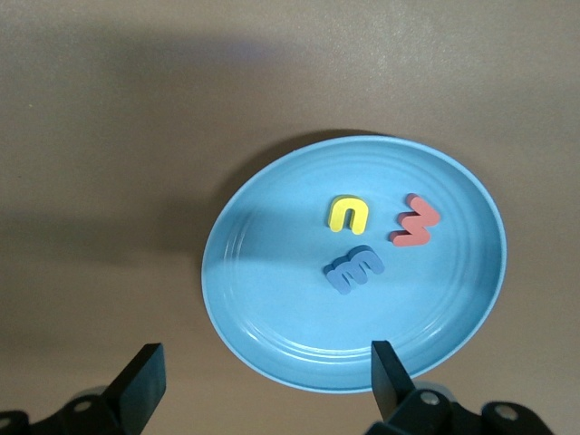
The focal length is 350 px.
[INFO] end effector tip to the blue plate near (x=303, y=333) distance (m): 0.109
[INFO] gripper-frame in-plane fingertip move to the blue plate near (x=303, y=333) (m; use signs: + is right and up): [0.020, -0.039]
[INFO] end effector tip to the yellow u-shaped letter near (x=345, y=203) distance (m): 0.099
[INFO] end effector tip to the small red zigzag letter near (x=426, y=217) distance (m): 0.131
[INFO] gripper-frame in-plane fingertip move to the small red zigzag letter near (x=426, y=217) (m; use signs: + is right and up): [0.098, 0.053]
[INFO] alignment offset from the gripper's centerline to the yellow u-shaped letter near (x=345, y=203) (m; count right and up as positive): [0.045, 0.063]
